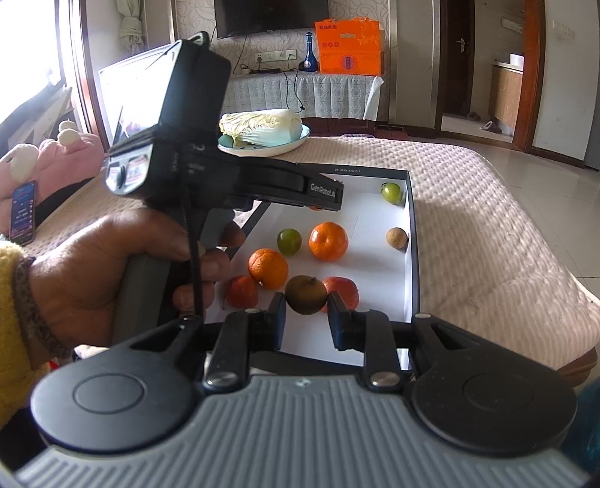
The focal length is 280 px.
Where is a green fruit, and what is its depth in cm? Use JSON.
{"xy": [288, 239], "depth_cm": 29.1}
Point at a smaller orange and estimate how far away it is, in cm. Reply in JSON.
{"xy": [328, 241], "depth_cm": 27.1}
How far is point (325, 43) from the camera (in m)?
1.478
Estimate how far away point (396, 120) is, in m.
2.042
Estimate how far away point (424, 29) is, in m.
1.545
